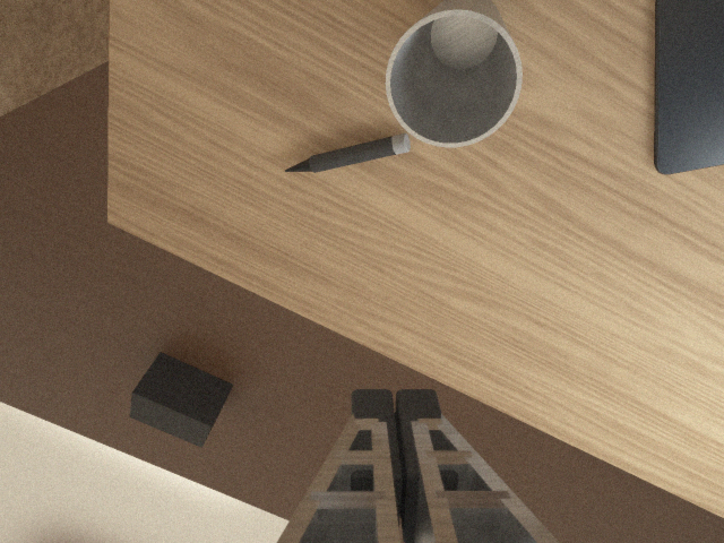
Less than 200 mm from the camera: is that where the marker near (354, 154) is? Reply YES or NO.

NO.

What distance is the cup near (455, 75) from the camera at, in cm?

35 cm.

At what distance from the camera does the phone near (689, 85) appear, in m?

0.32 m.

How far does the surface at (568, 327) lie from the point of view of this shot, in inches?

21 in.

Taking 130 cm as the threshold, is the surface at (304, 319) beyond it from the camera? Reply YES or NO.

YES.

